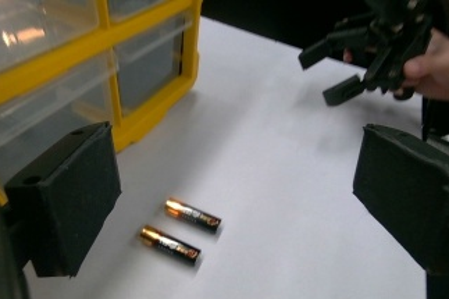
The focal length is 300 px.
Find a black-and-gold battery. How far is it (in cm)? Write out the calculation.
Position in the image: (180, 210)
Opposite edges: (166, 204), (219, 226)
Apparent size = √((219 - 166)² + (226 - 204)²) = 57 px
Physical size ≈ 4.9 cm
Distance = focal length · physical size / apparent size = 300 · 4.9 / 57 = 25.8 cm
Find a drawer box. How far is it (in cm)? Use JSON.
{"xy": [15, 131], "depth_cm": 18.0}
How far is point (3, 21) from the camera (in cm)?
16.3
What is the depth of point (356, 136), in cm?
37.9
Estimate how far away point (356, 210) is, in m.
0.30
